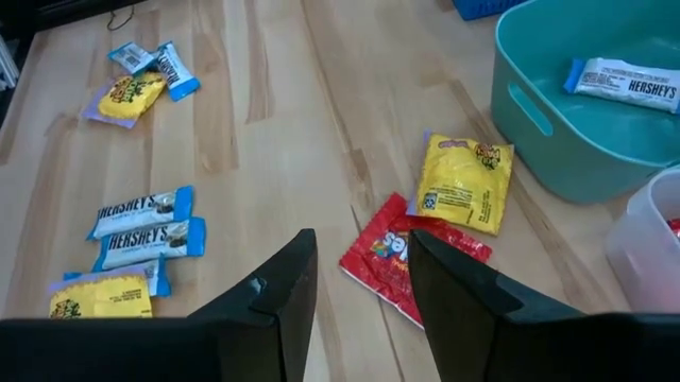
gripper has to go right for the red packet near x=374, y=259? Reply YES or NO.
YES.
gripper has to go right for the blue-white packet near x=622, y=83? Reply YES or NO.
YES.
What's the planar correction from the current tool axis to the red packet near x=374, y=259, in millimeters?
It's 16 mm right and 80 mm down.
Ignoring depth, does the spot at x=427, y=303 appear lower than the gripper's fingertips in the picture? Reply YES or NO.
YES.
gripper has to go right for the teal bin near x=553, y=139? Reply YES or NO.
YES.
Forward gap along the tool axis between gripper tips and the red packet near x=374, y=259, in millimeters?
121 mm ahead.
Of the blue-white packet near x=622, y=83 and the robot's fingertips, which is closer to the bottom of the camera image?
The robot's fingertips are nearer the bottom of the camera image than the blue-white packet near x=622, y=83.
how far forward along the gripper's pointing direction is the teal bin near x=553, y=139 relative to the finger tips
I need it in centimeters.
Approximately 11.5 cm.
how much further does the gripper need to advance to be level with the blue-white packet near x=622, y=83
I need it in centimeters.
It's 19.0 cm.
